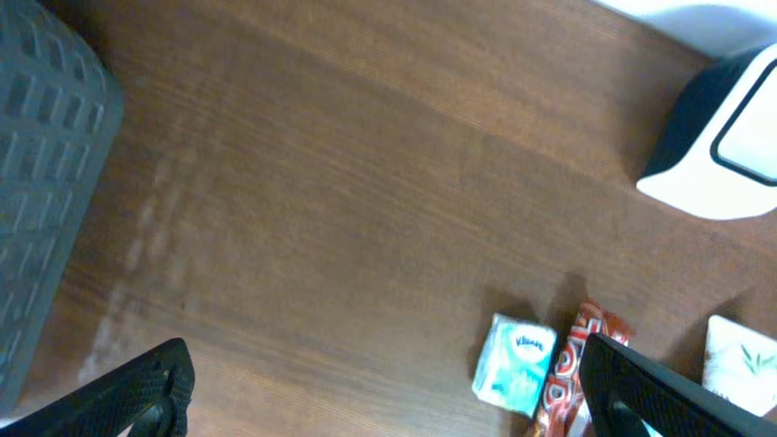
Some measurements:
distance from camera to the red-orange packet at column 567, row 413?
(A) 122 centimeters (B) 18 centimeters (C) 34 centimeters (D) 64 centimeters
Answer:
(C)
how to center the jaws on the red-orange packet at column 567, row 413? left or right, up or down, how much
(A) left by 15 centimeters; down by 23 centimeters (B) right by 15 centimeters; up by 23 centimeters (C) right by 15 centimeters; down by 23 centimeters (D) left by 15 centimeters; up by 23 centimeters
Answer:
(C)
